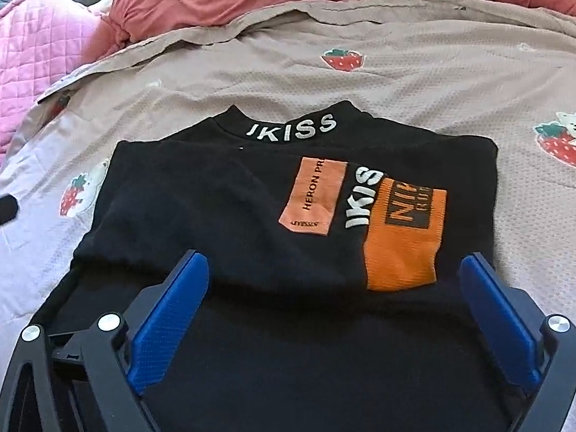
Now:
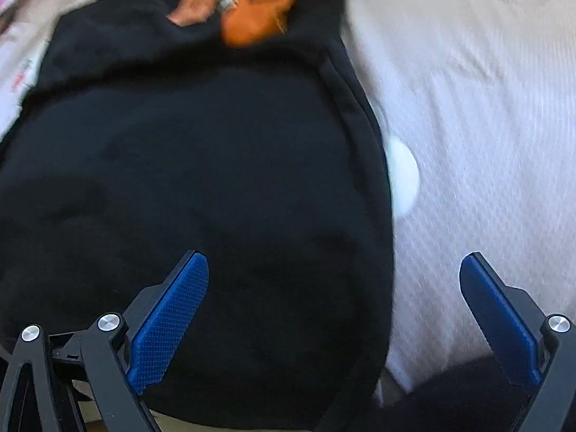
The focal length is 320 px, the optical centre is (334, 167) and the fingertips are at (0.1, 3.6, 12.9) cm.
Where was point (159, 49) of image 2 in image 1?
[273, 274]
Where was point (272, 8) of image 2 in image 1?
[424, 246]
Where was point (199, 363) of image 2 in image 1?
out of view
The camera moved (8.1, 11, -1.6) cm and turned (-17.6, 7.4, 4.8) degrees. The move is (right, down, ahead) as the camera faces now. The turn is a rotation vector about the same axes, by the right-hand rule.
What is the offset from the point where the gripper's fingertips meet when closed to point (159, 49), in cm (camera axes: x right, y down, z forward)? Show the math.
In image 1: (273, 274)
Lens distortion: too large to triangulate
Depth ≈ 22.1 cm
Right of the camera ≈ -14.3 cm
Down from the camera ≈ -9.6 cm
Offset = (right, down, depth) − fingertips = (-14.3, -9.6, 22.1) − (0.1, 3.6, 12.9) = (-14.4, -13.2, 9.2) cm
Would closing now pinch that exact spot? no
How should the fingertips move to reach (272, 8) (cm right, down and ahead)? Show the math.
In image 1: (424, 246)
Lens distortion: too large to triangulate
Depth ≈ 23.1 cm
Right of the camera ≈ -4.9 cm
Down from the camera ≈ -12.8 cm
Offset = (right, down, depth) − fingertips = (-4.9, -12.8, 23.1) − (0.1, 3.6, 12.9) = (-5.0, -16.4, 10.2) cm
Would closing now pinch that exact spot? no
